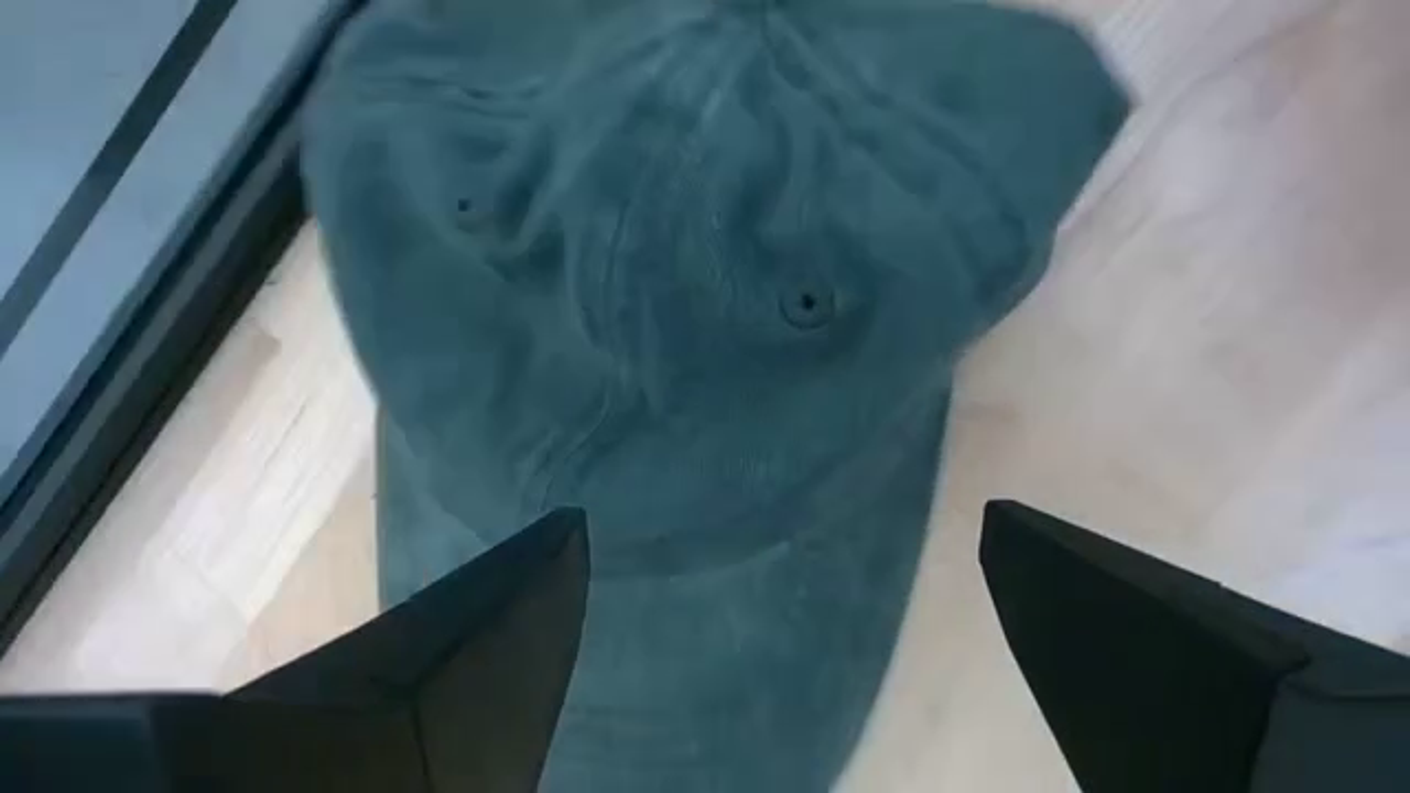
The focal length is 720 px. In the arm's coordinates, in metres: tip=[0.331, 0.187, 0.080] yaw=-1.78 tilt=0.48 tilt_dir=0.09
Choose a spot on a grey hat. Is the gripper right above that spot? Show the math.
Grey hat: at (688, 210)
Where the gripper would land: (792, 513)
Gap right in the image ≈ -0.018 m
Gap up in the image ≈ 0.061 m
Image right, in the arm's axes = (cos(yaw), sin(yaw)) = (cos(-1.78), sin(-1.78)) = (-0.208, -0.978)
Image up, in the arm's axes = (-sin(yaw), cos(yaw)) = (0.978, -0.208)
Move = gap right · image right + gap up · image up = -0.018 · (-0.208, -0.978) + 0.061 · (0.978, -0.208) = (0.063, 0.005) m
Goal = tip + move = (0.331, 0.187) + (0.063, 0.005) = (0.394, 0.192) m
Length of the move = √(0.063² + 0.005²) = 0.063 m
Lined up (within 0.02 m)? 0.063 ≥ 0.02, so no
